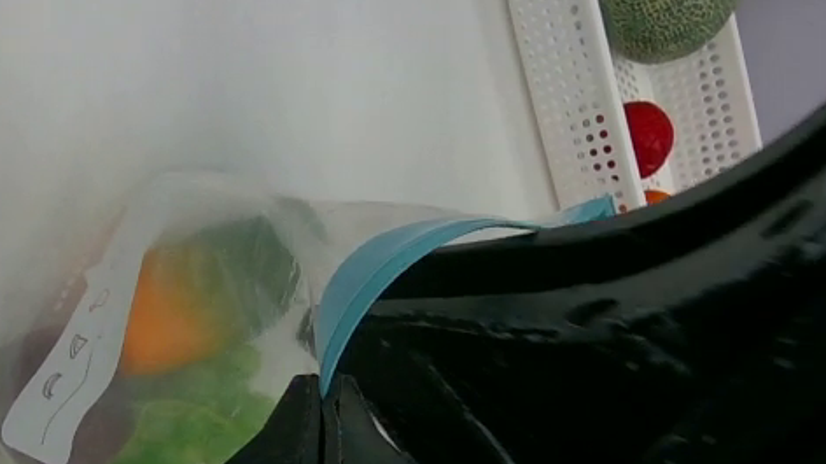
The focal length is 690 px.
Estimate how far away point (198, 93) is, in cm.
38.4
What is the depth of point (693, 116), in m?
0.657
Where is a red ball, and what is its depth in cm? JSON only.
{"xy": [650, 125], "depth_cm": 55.8}
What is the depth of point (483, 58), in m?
0.534
